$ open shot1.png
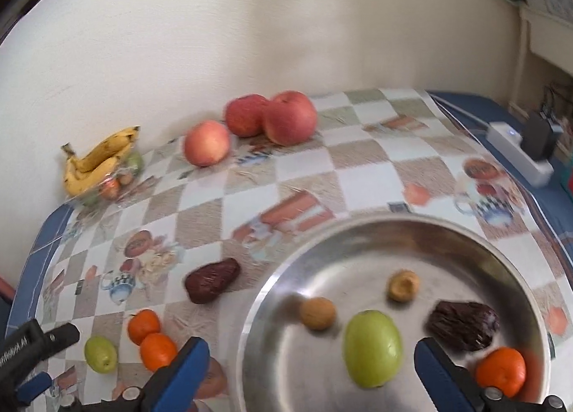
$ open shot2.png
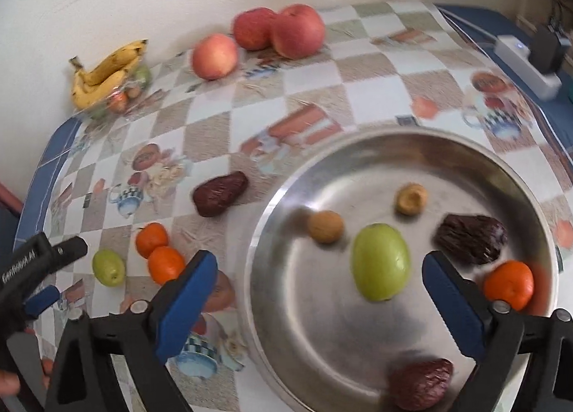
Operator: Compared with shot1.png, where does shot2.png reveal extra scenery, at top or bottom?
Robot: Bottom
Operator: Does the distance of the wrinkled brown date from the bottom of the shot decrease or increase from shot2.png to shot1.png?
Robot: Decrease
